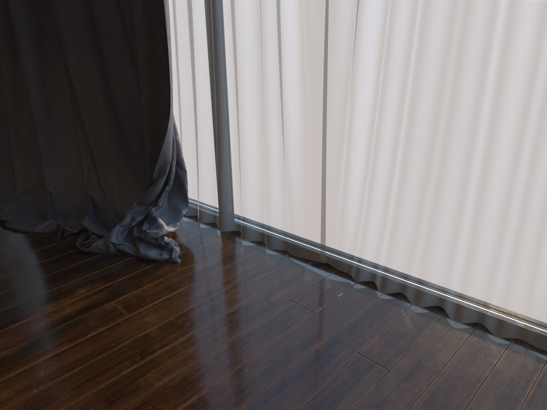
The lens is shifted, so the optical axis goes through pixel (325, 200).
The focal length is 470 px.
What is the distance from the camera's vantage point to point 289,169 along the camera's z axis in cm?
203

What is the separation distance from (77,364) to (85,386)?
0.38 feet

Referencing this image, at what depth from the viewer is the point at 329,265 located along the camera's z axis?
2186mm

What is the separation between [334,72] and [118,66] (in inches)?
45.3

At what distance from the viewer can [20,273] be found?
205 centimetres

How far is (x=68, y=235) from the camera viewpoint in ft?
7.81

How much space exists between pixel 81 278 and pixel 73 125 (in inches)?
39.6

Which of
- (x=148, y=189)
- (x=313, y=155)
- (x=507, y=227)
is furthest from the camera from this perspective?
(x=148, y=189)

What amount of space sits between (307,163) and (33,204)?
1.64 metres

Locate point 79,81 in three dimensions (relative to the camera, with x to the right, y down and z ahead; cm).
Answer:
(-126, -60, 240)

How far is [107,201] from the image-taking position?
2508 mm

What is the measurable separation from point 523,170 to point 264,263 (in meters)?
1.20

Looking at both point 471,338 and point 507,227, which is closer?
point 507,227

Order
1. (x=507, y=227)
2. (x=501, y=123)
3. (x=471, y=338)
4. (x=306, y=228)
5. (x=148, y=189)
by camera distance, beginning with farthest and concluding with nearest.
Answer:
(x=148, y=189) → (x=306, y=228) → (x=471, y=338) → (x=507, y=227) → (x=501, y=123)

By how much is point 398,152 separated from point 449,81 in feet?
1.08

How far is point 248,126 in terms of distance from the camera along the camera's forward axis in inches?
83.1

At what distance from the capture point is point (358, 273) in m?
2.02

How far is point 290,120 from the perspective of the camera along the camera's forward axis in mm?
1951

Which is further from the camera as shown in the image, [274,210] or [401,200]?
[274,210]

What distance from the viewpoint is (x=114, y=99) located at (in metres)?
2.36

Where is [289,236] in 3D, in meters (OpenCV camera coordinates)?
(-0.17, 0.17, 2.21)

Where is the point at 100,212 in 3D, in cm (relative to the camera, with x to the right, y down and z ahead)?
(-120, 6, 251)

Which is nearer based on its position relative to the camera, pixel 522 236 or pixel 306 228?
pixel 522 236
